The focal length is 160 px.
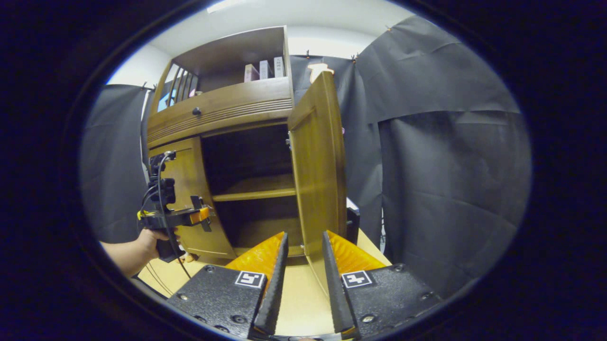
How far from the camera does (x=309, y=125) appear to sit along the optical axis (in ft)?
0.583

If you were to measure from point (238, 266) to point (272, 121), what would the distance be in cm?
38.7

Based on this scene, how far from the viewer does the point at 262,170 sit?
74.2cm

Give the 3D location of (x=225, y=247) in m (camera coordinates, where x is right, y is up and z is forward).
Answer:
(-0.293, -0.309, 0.450)

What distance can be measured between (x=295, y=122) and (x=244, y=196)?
0.274m

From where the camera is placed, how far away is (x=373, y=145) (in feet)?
3.342

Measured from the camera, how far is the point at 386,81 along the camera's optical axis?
63.2 centimetres

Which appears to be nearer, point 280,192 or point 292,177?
point 280,192

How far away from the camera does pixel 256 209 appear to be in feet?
2.653

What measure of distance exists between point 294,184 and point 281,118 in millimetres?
243

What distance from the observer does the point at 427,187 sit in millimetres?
522

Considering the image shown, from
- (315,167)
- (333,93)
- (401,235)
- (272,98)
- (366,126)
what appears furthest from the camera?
(366,126)

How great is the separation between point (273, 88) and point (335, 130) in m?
0.360

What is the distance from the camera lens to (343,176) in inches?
4.79

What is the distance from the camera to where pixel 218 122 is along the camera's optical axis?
35.8 cm

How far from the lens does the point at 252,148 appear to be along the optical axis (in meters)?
0.715

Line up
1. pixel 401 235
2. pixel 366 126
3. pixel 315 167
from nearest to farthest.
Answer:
pixel 315 167, pixel 401 235, pixel 366 126

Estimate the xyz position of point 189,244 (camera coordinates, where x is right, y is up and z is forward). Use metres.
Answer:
(-0.480, -0.333, 0.433)

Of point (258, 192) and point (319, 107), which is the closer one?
point (319, 107)

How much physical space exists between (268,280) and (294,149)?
1.041ft

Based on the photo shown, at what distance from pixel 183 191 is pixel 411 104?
1000 mm

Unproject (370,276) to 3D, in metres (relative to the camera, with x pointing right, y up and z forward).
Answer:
(0.035, -0.062, 0.058)
